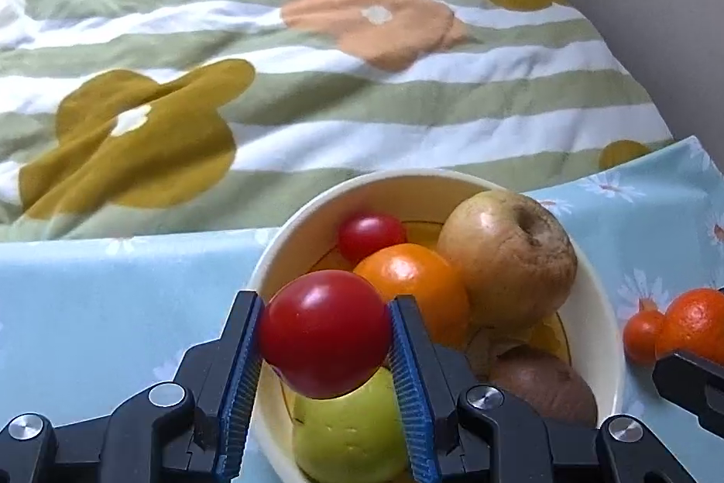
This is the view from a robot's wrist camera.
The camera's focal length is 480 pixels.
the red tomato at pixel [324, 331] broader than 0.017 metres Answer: yes
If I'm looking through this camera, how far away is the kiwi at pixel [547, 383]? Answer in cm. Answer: 19.0 centimetres
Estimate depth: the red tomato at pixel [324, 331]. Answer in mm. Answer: 103 millimetres
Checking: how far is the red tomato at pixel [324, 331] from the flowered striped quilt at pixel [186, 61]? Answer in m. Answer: 0.563 metres
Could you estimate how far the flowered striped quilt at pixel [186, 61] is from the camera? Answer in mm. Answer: 598 millimetres
